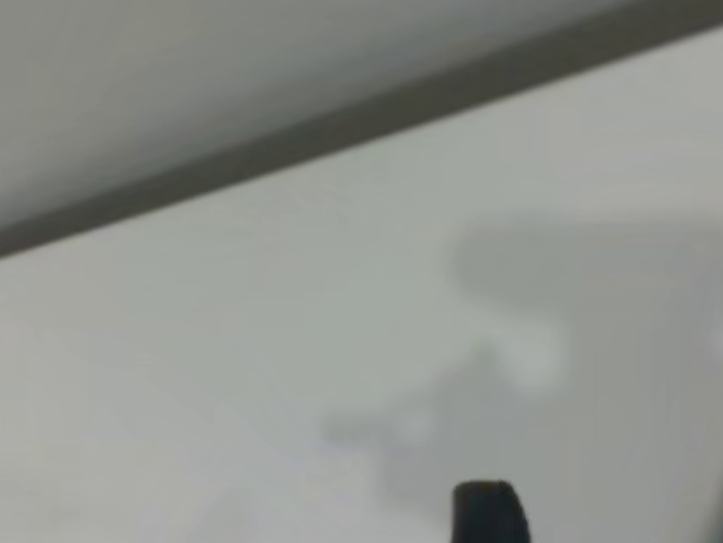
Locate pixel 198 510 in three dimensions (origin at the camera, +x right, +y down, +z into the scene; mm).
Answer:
(-50, 73, 323)

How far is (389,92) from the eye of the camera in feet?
1.22

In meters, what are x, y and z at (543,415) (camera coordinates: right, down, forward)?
(0.052, 0.042, 0.304)

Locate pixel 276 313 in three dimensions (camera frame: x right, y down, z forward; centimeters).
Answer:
(-2.6, 1.3, 32.9)

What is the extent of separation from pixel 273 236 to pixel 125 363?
2.46 inches

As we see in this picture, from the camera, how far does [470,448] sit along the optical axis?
308 mm

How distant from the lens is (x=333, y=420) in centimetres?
31.9

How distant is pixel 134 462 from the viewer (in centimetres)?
33.1

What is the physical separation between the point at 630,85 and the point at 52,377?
20.1cm

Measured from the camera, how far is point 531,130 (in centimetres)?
31.8

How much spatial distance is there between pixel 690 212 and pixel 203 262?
14.9 centimetres

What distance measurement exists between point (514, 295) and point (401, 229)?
40 mm

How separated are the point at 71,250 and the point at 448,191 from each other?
12.9cm

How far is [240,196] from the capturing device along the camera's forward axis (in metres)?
0.34

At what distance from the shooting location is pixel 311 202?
0.33 metres

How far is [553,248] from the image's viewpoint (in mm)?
308

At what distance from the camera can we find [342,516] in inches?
12.31

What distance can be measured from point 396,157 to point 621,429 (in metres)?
0.11
